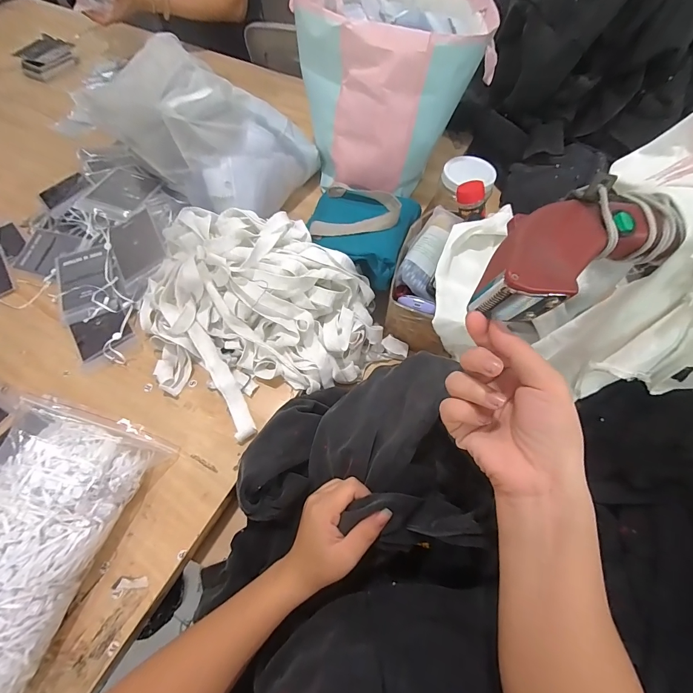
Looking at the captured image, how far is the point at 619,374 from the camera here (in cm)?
32.0

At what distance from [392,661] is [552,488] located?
20.7cm

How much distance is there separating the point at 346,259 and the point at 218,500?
1.157 feet

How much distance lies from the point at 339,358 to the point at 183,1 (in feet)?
3.54

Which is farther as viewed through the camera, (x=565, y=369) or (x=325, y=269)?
(x=325, y=269)

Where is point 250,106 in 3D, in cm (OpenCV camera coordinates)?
(-16.2, -40.4, 58.5)

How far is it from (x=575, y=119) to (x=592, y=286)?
1.591 ft

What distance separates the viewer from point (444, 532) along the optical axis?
28.6 centimetres

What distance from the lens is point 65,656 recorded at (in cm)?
34.5

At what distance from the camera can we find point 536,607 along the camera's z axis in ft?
0.72

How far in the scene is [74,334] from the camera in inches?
20.64

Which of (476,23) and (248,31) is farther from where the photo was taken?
(248,31)

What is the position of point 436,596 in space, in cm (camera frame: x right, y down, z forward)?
(8.2, 22.9, 31.7)

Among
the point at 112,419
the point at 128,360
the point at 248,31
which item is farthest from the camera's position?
the point at 248,31

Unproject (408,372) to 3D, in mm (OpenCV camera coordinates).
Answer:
(80, 33, 449)

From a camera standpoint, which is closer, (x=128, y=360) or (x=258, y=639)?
(x=258, y=639)

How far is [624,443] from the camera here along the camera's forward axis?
437 millimetres

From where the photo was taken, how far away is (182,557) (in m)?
0.39

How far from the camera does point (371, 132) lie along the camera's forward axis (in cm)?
57.7

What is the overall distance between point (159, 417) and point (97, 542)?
5.95 inches

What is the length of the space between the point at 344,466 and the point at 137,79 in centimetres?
71.1

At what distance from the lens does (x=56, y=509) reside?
0.35m

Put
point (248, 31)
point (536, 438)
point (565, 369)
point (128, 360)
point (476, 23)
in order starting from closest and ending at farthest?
1. point (536, 438)
2. point (565, 369)
3. point (128, 360)
4. point (476, 23)
5. point (248, 31)
